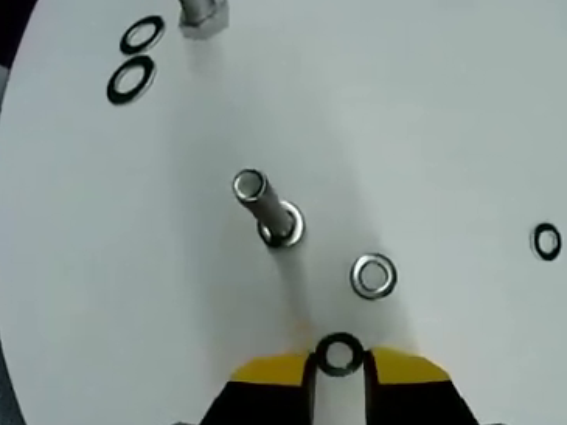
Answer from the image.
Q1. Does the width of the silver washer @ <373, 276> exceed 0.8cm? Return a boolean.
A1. True

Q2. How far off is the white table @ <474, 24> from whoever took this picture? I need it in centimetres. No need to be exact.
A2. Roughly 17cm.

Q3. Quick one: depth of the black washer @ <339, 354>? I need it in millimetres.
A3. Roughly 127mm.

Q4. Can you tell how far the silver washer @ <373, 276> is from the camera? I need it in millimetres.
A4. Roughly 135mm.

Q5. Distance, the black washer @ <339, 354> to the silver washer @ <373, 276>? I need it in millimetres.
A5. Roughly 36mm.

